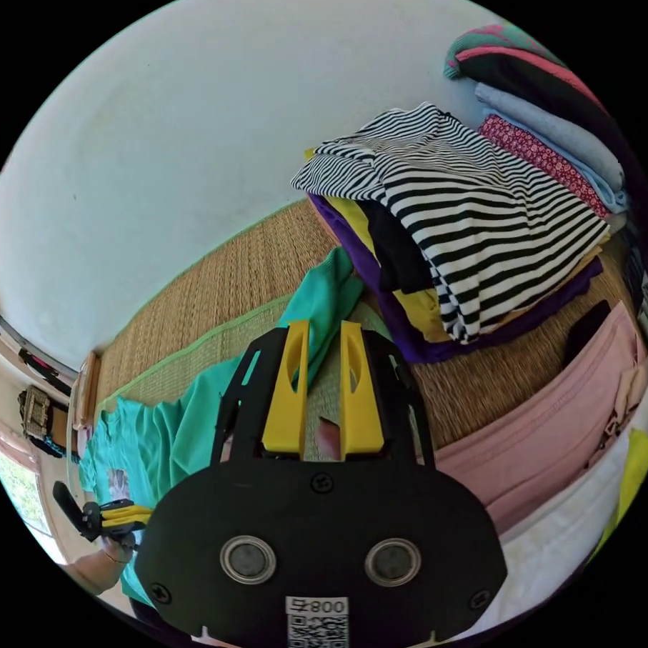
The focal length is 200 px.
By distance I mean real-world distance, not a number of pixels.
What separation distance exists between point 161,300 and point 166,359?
1.285 ft

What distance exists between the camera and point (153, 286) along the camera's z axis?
0.760 m

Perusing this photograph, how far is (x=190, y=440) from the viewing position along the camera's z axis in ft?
1.098

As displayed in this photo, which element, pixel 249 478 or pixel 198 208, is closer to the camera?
pixel 249 478

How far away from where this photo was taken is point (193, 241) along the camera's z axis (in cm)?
68.1

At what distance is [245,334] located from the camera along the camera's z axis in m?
0.453

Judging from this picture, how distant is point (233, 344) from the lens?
45.0 centimetres

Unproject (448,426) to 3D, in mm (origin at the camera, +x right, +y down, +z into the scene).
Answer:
(183, 149, 237)

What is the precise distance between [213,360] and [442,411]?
49.3cm

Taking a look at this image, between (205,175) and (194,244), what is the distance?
295mm

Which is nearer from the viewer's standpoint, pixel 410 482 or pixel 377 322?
pixel 410 482

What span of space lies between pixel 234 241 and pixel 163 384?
0.580 meters

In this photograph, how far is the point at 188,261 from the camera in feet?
2.436

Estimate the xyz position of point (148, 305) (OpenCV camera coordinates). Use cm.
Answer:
(-90.2, -10.1, 79.4)

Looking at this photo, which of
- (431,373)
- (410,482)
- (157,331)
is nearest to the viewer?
(410,482)

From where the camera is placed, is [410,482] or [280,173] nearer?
[410,482]

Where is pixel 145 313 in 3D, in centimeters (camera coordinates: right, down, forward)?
(-90.8, -6.0, 77.4)

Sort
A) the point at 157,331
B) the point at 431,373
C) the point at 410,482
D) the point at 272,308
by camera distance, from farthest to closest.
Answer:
the point at 157,331 → the point at 272,308 → the point at 431,373 → the point at 410,482

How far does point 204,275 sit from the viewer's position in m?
0.677

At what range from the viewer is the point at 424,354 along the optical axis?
27.7 cm

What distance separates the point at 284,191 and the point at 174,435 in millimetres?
846

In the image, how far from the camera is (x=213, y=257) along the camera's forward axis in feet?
2.338

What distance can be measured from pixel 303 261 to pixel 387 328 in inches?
12.13
